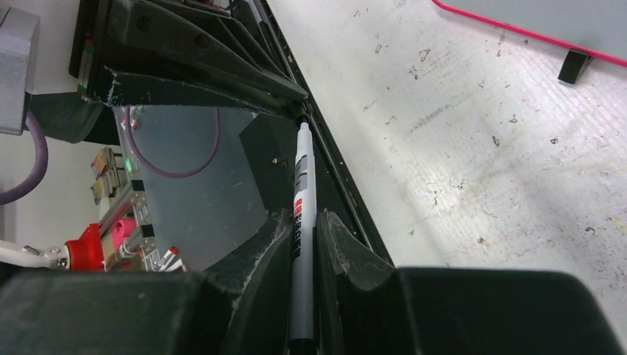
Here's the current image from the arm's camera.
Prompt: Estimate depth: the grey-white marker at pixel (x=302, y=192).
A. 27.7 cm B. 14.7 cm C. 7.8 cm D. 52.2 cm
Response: B

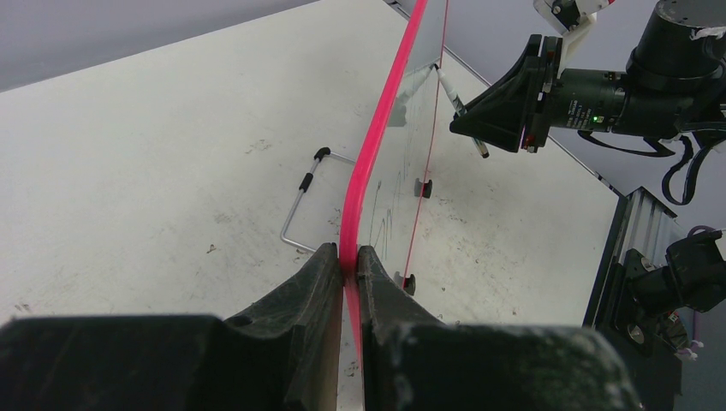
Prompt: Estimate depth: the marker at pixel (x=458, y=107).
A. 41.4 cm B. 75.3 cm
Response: A

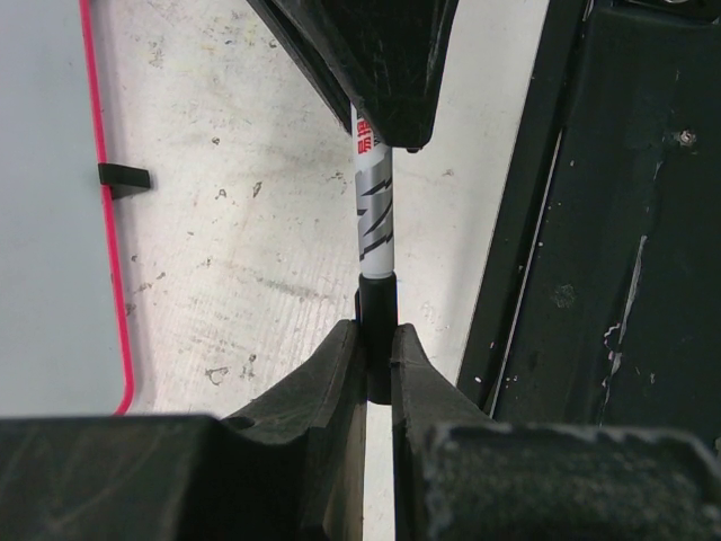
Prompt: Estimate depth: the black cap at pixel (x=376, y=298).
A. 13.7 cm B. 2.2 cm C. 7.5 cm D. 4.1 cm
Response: A

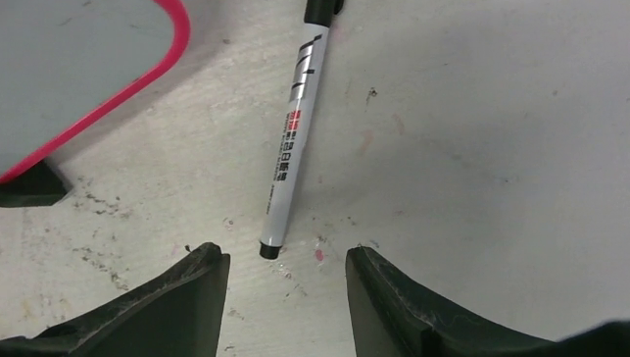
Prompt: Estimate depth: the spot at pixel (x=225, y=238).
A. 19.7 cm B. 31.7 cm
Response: A

